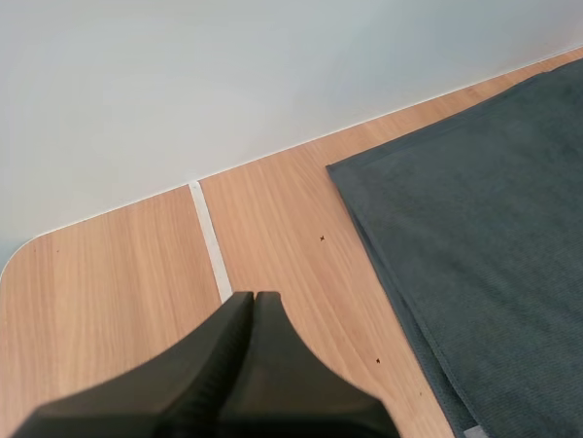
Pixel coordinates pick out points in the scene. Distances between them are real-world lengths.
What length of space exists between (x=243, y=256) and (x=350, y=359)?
0.449ft

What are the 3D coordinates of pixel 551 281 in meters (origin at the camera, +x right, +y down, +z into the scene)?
(0.226, 0.054, 0.323)

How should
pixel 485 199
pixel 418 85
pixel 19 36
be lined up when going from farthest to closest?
pixel 418 85 → pixel 485 199 → pixel 19 36

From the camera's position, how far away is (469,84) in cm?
43.5

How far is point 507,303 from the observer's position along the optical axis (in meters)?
0.318

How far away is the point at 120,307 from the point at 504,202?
1.256 ft

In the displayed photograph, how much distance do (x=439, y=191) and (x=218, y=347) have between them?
34.1 cm

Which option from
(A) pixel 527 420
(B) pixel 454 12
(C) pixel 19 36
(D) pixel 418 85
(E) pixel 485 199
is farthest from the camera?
(D) pixel 418 85

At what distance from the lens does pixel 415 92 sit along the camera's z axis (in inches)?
16.42

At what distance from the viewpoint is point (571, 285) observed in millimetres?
321

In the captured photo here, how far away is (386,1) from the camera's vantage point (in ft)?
0.989

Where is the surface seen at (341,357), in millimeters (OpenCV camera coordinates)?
(42, 117, 320)

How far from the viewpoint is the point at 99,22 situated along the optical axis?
0.795 feet

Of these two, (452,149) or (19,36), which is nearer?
(19,36)

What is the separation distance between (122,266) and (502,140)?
0.417m

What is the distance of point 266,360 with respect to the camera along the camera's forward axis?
7.4 cm

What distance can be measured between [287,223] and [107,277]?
0.613 ft

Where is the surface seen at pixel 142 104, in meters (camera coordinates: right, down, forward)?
(-0.123, -0.094, 0.309)

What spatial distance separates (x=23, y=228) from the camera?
0.390 metres

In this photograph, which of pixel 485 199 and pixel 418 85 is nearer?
pixel 485 199

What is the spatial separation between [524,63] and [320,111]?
0.857ft

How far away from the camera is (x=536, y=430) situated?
27.7 cm

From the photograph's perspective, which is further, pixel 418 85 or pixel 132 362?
pixel 418 85
